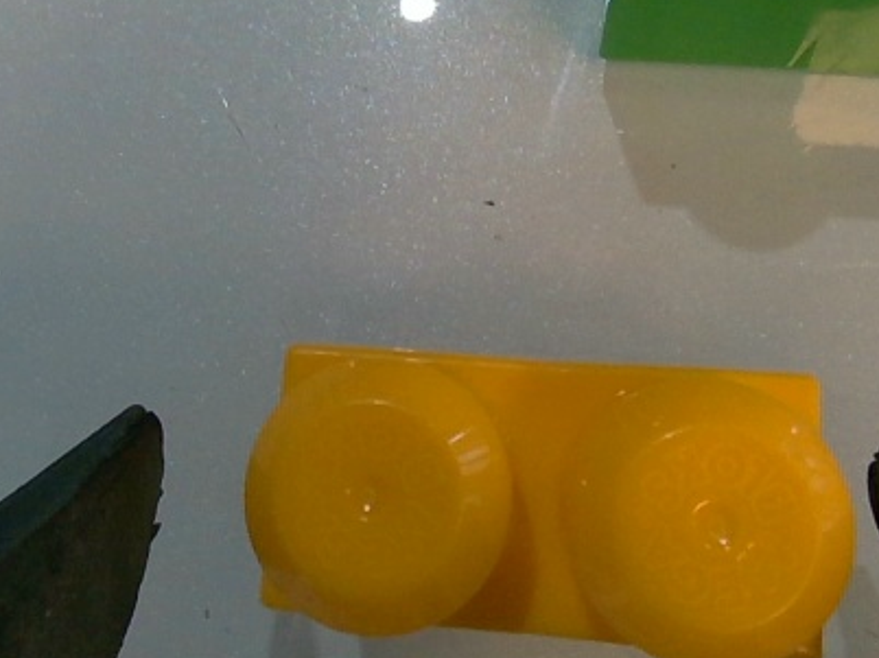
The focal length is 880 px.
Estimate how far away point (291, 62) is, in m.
0.159
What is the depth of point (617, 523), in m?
0.078
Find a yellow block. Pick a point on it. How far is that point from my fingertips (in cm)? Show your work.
Where the fingertips would meet: pixel (511, 443), depth ≈ 10.2 cm
Yellow block: pixel (659, 510), depth ≈ 7.7 cm
Forward = object depth - fingertip depth = 7.7 - 10.2 = -2.5 cm
Right of the fingertips ≈ 1.1 cm
Down from the fingertips ≈ 0.1 cm
Total distance = sqrt(forward^2 + right^2 + down^2) = sqrt((-2.5)^2 + 1.1^2 + 0.1^2) = 2.7 cm
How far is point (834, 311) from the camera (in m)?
0.139
